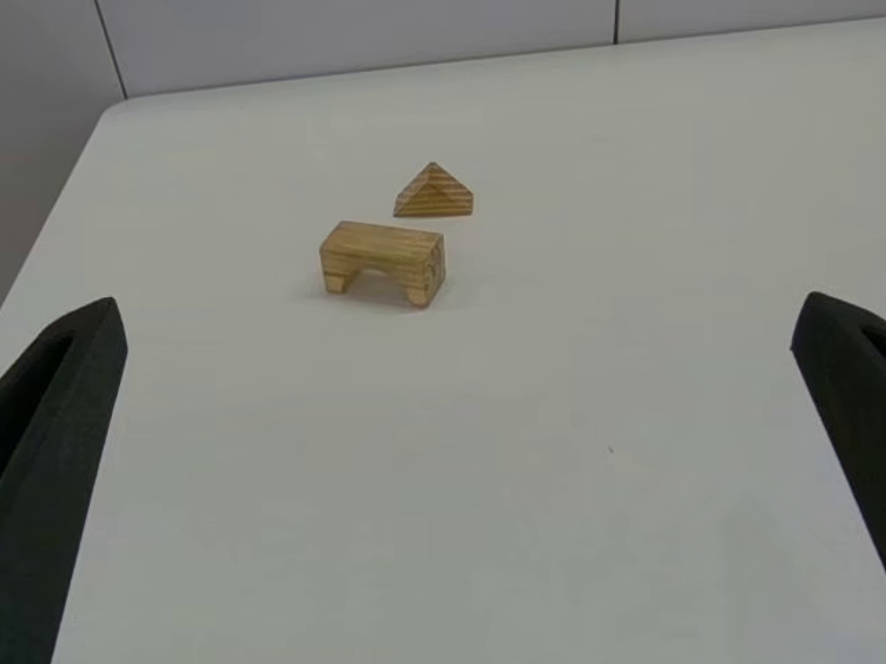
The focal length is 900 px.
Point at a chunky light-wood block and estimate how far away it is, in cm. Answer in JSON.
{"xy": [397, 251], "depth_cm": 46.2}
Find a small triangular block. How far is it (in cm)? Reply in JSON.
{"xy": [433, 199], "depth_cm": 54.4}
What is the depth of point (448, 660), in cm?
32.4
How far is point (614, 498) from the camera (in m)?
0.371
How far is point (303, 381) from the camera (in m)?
0.443
